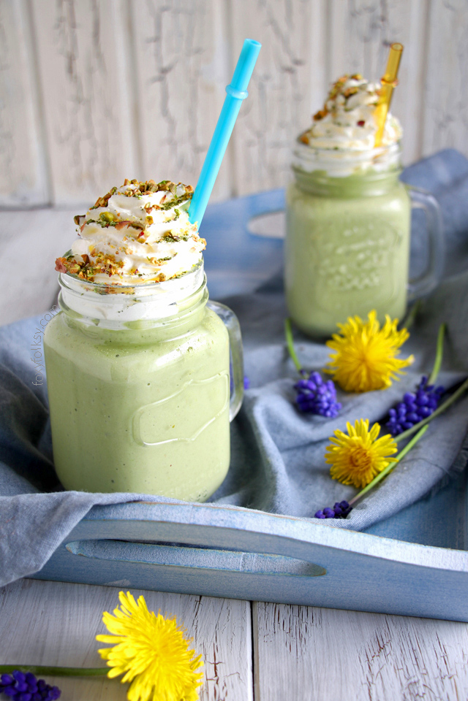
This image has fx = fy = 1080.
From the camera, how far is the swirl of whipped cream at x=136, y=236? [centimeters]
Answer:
54.4 cm.
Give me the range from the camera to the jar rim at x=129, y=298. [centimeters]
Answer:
The jar rim at x=129, y=298 sits about 53.7 cm away.
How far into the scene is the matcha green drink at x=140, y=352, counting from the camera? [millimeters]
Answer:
The depth is 551 mm.
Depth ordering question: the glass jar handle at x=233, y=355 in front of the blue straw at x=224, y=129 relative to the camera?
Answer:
nope
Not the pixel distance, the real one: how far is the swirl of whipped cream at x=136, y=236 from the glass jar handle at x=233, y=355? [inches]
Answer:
Around 4.8 in, point to point.
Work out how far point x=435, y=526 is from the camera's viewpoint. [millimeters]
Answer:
Maybe 604 mm.
